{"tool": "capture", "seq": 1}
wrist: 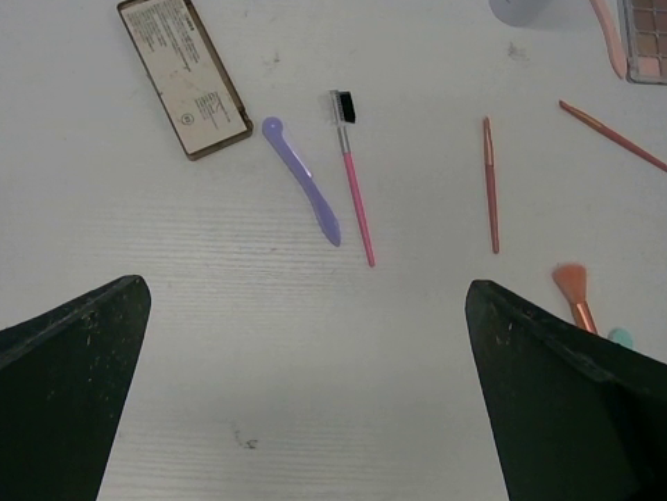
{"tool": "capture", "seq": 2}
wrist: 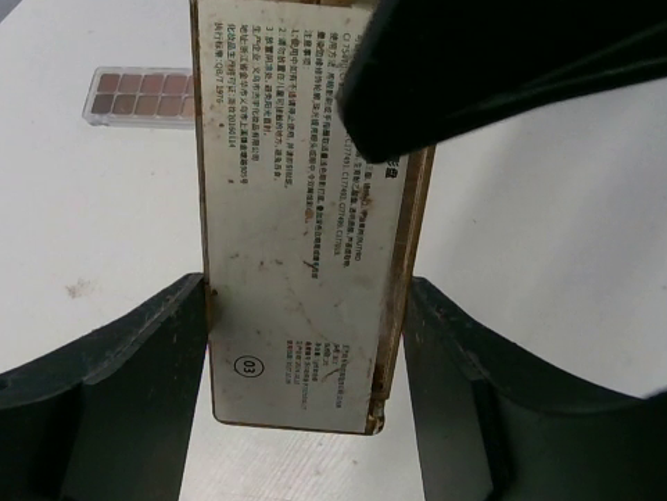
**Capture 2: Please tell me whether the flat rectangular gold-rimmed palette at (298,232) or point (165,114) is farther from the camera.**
I'd go with point (165,114).

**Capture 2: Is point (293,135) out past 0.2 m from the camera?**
no

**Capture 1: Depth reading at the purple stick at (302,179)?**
Around 0.390 m.

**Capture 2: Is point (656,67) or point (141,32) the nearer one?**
Should be point (656,67).

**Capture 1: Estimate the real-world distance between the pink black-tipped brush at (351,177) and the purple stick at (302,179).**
Close to 0.035 m.

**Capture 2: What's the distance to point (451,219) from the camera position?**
Close to 0.388 m.

